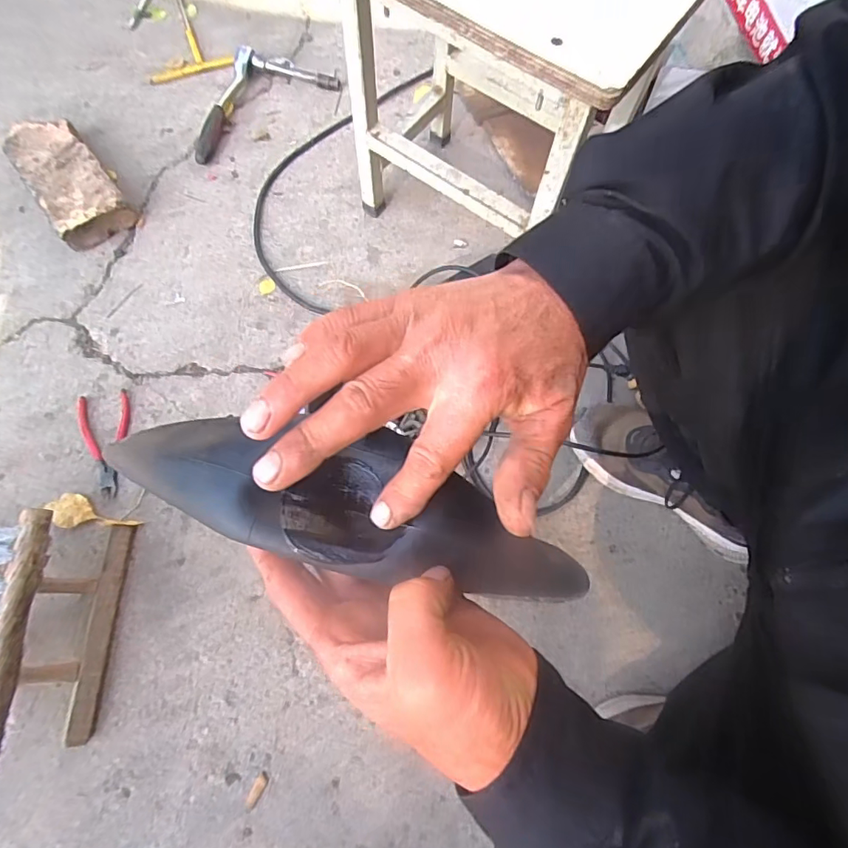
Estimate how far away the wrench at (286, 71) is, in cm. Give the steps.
Opposite edges: (194, 159), (340, 79)
Actual size parallel to the image plane ≈ 27.0 cm
Size in pixels = √((340 - 194)² + (159 - 79)²) = 166 px
Focal length ≈ 500 px
Distance from the camera = focal length · actual size / size in pixels = 500 · 27.0 / 166 = 81.3 cm
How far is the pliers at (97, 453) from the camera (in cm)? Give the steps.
Opposite edges: (124, 389), (110, 496)
Actual size parallel to the image plane ≈ 14.1 cm
Size in pixels = √((124 - 110)² + (496 - 389)²) = 108 px
Distance from the camera = focal length · actual size / size in pixels = 500 · 14.1 / 108 = 65.3 cm
